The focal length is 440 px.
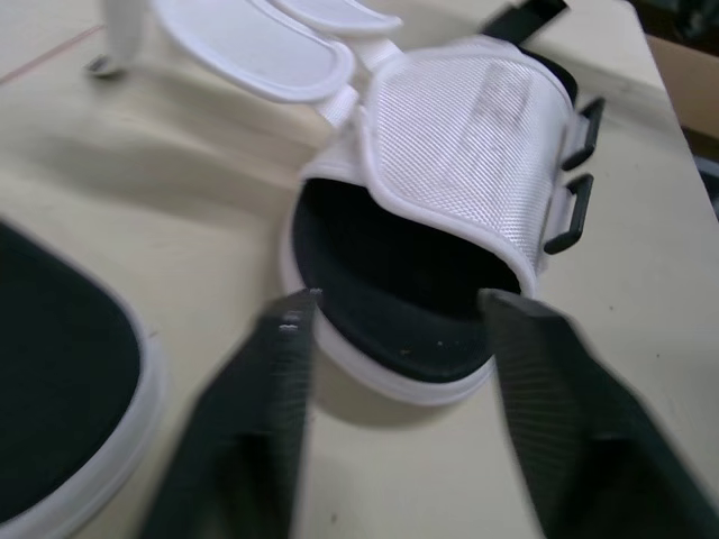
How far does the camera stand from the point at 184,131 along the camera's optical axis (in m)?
0.229

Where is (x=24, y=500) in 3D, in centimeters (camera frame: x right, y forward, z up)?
(-8.1, 10.6, -5.5)

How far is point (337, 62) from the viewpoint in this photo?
0.634ft

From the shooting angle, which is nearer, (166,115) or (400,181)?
(400,181)

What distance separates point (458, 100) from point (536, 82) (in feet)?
0.133

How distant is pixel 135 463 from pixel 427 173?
0.127 m

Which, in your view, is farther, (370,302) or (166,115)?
(166,115)

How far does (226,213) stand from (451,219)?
4.05 inches

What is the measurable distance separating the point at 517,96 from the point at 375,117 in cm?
6.3

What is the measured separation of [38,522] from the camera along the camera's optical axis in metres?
0.109

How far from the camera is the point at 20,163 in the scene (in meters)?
0.193

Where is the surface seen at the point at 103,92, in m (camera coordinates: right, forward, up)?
(-0.138, 0.237, 0.096)

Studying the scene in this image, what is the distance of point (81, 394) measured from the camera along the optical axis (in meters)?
0.119

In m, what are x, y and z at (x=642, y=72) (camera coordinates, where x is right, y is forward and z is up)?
(0.279, 0.436, 0.196)

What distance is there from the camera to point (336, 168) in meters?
0.165

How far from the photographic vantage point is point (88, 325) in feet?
0.432

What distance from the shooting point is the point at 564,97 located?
0.197 m

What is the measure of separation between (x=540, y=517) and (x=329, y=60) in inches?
7.22

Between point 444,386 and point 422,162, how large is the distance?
0.078 meters

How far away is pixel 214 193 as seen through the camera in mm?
205

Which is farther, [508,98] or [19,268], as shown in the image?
[508,98]
